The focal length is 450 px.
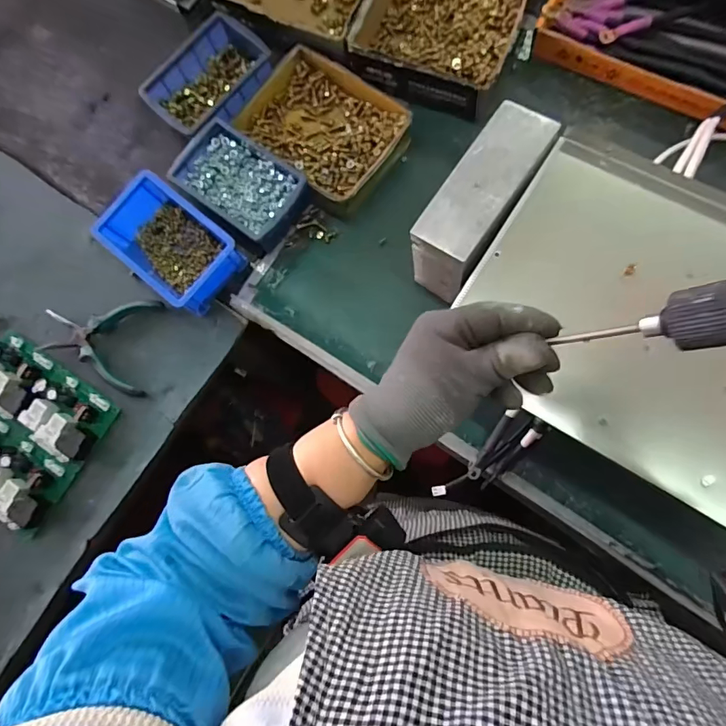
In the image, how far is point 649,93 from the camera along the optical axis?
521 mm

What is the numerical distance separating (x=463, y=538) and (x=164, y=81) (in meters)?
0.623

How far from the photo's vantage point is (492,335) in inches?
11.65

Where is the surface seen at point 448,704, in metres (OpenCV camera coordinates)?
(0.035, 0.140, 0.178)

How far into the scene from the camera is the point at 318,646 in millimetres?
195

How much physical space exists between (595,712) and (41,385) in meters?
0.601

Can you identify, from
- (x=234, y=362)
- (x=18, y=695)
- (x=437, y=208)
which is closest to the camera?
(x=18, y=695)

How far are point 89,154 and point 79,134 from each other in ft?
0.143

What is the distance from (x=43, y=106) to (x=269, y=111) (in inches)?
12.78

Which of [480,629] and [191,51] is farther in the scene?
[191,51]

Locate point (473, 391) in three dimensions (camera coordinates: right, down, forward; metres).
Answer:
(0.072, 0.019, 0.291)

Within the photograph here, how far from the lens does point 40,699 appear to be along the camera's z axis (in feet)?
0.672

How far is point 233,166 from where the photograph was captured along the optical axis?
561mm

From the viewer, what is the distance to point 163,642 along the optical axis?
237 mm

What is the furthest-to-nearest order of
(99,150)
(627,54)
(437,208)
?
(99,150) > (627,54) > (437,208)

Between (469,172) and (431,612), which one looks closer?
(431,612)

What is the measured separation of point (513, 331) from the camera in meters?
0.293

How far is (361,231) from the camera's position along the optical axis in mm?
555

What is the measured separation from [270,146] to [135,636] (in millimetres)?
535

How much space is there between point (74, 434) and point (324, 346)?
0.309 m

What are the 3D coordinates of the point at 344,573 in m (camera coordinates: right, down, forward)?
(-0.010, 0.114, 0.239)

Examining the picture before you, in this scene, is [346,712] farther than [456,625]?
No

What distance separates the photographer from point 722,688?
0.682 ft
